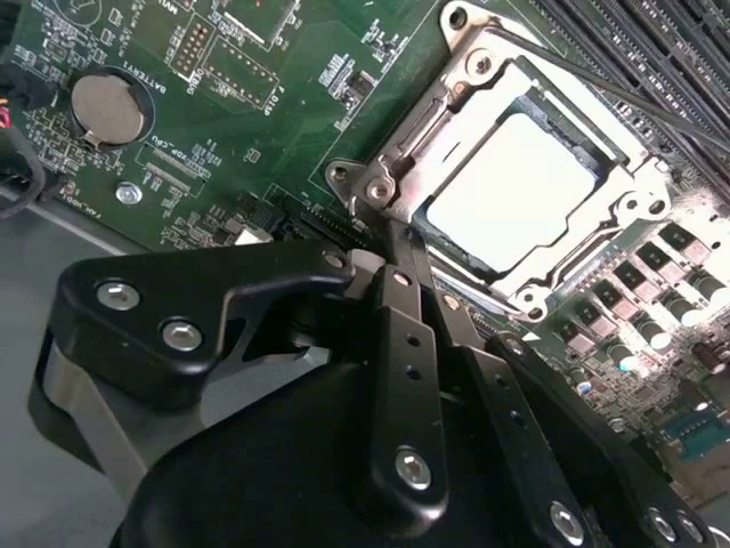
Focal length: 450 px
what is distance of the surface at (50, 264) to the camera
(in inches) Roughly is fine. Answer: 6 in.
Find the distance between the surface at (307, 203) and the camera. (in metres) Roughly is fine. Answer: 0.16 m.
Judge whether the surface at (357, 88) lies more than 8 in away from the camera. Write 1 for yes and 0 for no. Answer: 0
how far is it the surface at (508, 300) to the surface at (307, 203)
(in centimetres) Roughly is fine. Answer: 8 cm.
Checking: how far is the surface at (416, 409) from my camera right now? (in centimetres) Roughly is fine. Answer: 7 cm.
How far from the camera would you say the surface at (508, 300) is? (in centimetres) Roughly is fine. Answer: 17 cm.
